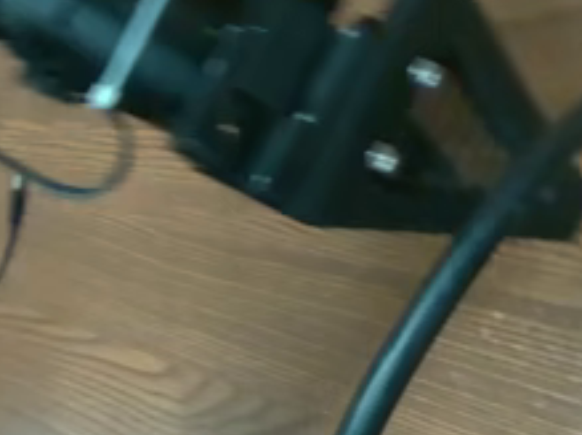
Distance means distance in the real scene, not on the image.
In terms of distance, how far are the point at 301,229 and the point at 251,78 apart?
332 mm

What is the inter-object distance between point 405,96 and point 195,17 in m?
0.06

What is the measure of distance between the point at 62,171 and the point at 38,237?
0.06 m

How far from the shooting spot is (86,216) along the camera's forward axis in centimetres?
70.5

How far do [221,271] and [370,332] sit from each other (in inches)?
5.36

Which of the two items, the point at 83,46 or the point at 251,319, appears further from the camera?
the point at 251,319

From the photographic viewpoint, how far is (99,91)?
229 millimetres

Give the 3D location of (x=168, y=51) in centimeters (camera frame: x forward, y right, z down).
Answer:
(21.9, -3.0, -4.1)

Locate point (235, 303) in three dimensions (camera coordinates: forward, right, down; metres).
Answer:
(0.558, -0.036, 0.056)

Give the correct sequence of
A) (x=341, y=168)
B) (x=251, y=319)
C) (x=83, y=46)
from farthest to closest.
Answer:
(x=251, y=319)
(x=83, y=46)
(x=341, y=168)

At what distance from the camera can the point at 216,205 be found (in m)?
0.59

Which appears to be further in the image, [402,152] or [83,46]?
[83,46]

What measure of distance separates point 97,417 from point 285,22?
50.0 centimetres

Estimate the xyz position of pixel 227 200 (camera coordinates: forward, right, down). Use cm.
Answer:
(58.4, -4.2, -1.1)

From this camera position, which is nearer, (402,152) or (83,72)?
(402,152)

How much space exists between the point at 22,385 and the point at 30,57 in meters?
0.55

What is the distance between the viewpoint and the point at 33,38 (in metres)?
0.22

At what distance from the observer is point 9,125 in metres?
0.83

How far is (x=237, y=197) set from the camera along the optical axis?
579 millimetres

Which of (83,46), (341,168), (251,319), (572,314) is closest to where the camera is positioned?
(341,168)

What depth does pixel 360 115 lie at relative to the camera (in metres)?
0.19

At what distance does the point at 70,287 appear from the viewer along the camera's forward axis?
0.70 metres

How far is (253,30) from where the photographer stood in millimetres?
205
